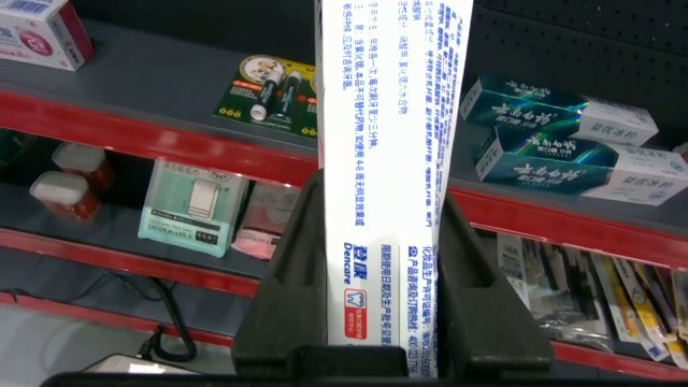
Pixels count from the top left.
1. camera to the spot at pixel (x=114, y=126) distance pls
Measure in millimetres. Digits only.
355
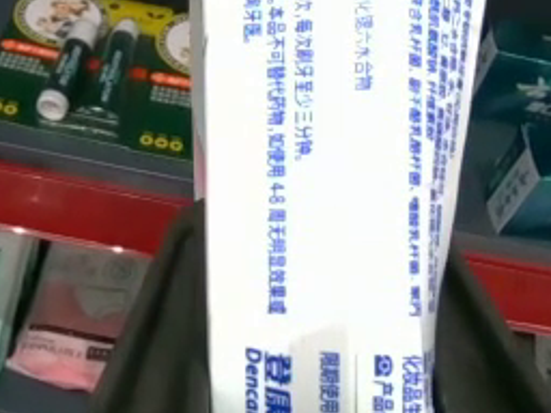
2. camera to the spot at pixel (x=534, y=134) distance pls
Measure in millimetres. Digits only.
368
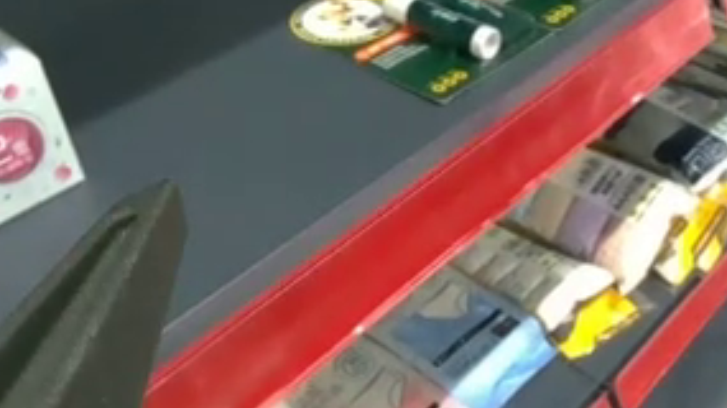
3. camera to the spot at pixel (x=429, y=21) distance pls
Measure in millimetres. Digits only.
425
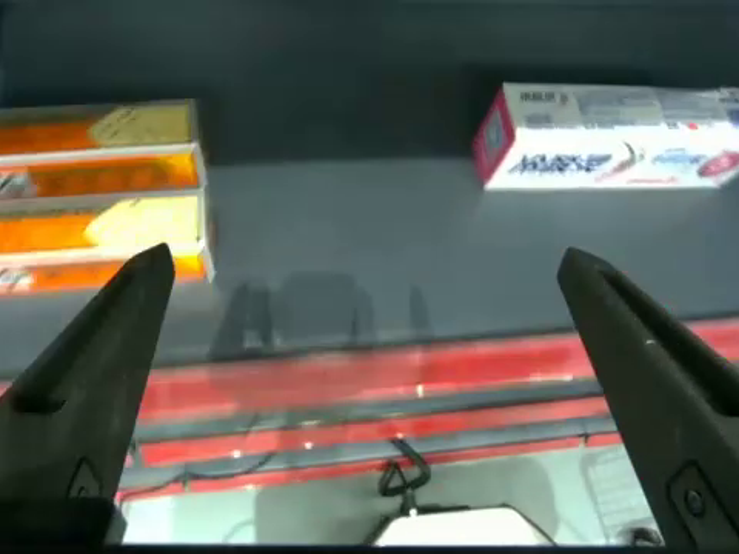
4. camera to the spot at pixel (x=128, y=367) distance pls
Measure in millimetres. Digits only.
97
